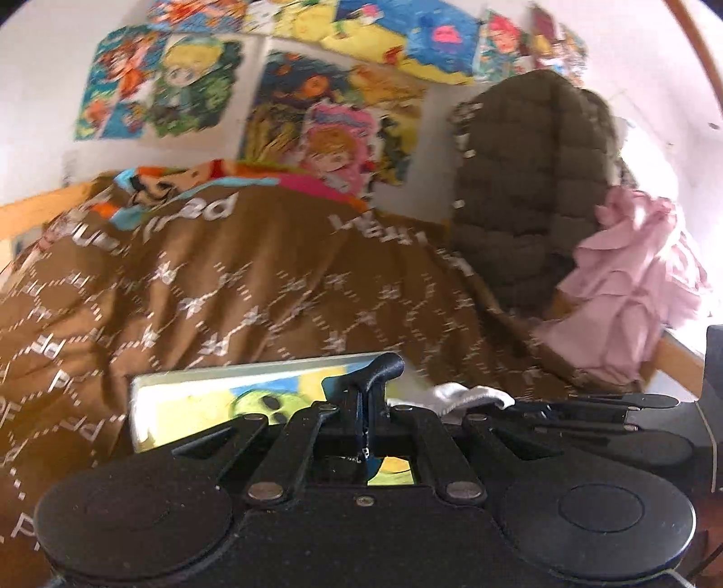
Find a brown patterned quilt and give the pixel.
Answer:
[226, 294]

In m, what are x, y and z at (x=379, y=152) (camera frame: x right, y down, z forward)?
(0.041, -0.498, 0.968)

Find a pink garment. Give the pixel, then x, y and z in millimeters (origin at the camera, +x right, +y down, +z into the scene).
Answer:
[633, 290], at (474, -40, 461)

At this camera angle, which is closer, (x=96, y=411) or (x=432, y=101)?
(x=96, y=411)

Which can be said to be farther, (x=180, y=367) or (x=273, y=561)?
(x=180, y=367)

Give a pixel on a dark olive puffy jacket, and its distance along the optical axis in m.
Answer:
(529, 204), 0.714 m

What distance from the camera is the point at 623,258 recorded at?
50.5 centimetres

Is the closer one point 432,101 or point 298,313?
point 298,313

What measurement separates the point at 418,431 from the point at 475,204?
0.814 meters

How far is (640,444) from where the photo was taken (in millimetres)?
108

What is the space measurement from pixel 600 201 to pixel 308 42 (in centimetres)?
89.6

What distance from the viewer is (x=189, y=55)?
662mm

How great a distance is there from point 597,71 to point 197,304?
6.329ft

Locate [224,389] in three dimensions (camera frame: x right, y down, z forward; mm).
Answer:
(-158, 86, 347)

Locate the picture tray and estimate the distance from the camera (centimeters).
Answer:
(204,398), 32.7 centimeters

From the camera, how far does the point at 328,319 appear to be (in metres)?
0.492

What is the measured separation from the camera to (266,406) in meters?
0.358

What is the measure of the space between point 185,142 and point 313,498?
1.020 meters

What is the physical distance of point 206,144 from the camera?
80.0 cm

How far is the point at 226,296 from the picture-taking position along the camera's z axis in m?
0.429

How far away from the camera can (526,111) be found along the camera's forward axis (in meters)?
0.663
